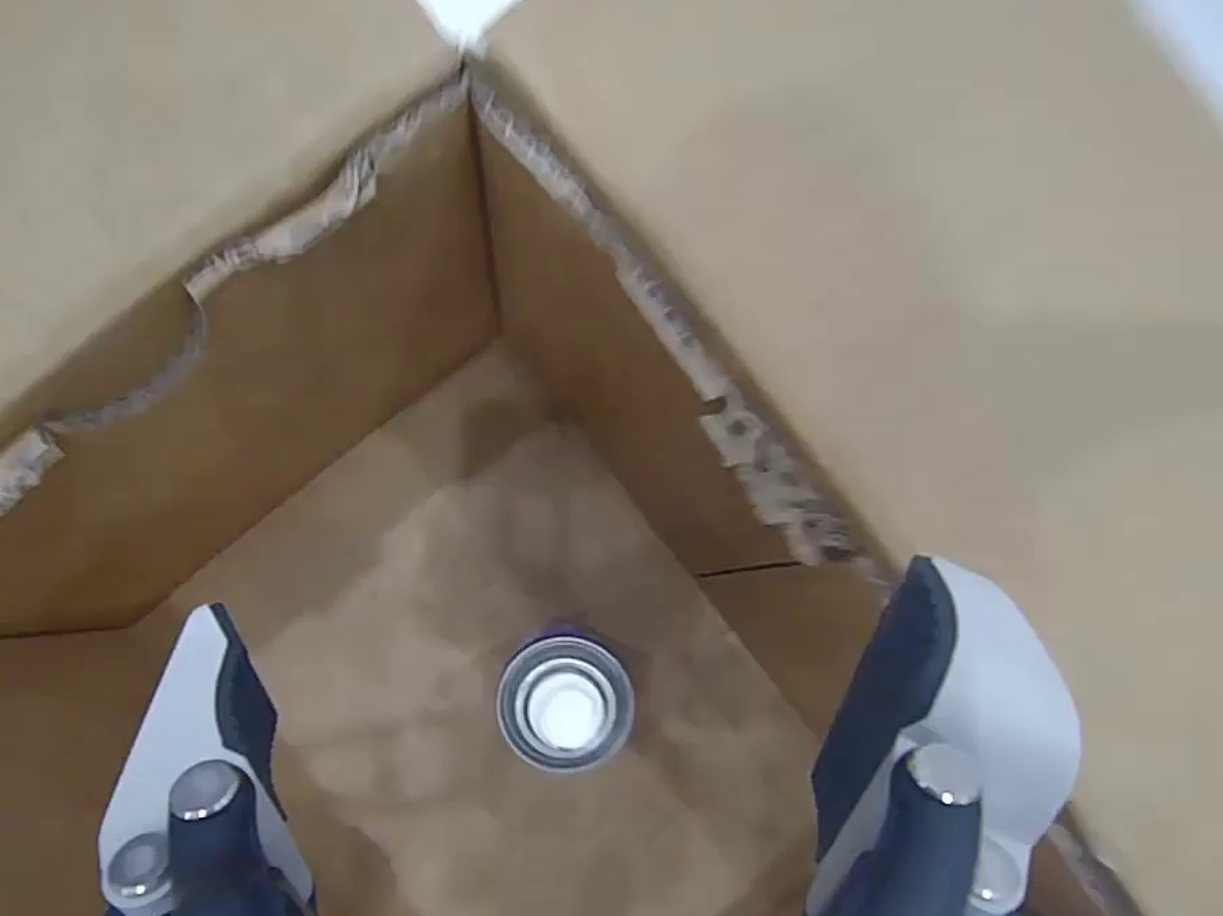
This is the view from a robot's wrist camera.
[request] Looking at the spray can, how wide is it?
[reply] 0.042 m
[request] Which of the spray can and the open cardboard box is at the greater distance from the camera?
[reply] The spray can
